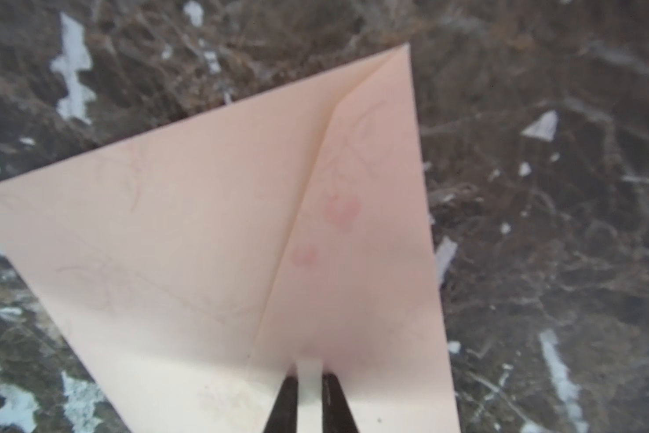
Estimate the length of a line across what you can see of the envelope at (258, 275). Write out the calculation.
True size ≈ 11.2 cm
Edge pixels: (43, 305), (432, 252)
Apparent size = sqrt((432 - 43)^2 + (305 - 252)^2) = 393 px
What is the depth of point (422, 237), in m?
0.08
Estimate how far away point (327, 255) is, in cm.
7.7
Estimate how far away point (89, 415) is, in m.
0.10
